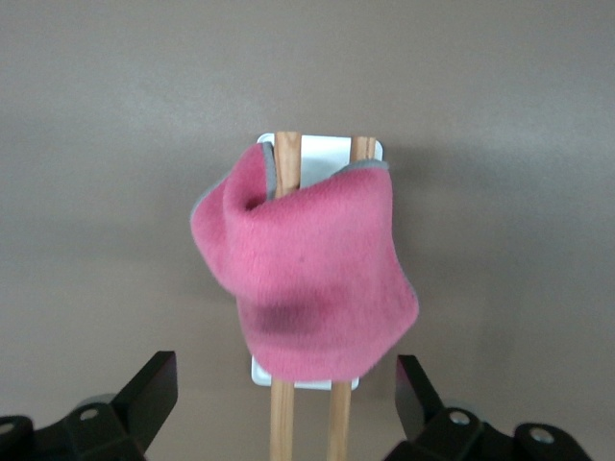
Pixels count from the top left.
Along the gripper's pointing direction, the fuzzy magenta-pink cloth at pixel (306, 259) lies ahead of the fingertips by 3.5cm.
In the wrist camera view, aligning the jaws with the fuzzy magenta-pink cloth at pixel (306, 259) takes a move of 0.8cm to the right and 4.6cm up.
